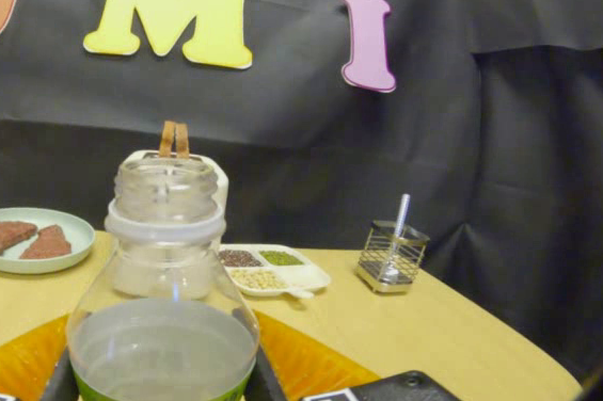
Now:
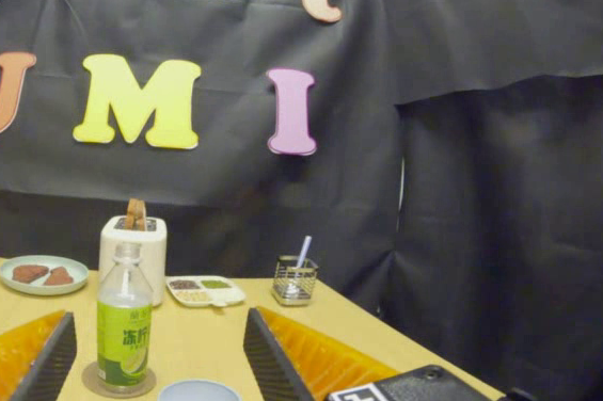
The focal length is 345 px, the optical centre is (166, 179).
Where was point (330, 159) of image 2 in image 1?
[406, 104]
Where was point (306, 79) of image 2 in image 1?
[382, 5]
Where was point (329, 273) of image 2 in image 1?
hidden
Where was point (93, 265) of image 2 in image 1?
[101, 221]
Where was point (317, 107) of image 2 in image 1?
[394, 40]
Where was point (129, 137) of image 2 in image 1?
[160, 48]
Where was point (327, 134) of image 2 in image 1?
[403, 74]
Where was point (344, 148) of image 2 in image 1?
[421, 94]
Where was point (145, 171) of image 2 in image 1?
[181, 94]
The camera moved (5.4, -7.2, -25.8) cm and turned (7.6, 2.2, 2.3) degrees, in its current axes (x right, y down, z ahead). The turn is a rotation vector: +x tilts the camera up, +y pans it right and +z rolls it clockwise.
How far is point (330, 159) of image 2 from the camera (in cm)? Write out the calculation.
Match in image 1: (406, 104)
Lens distortion: too large to triangulate
Estimated depth ≈ 96.6 cm
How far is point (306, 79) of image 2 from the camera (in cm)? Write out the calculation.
Match in image 1: (382, 5)
Lens distortion: too large to triangulate
Estimated depth ≈ 95.4 cm
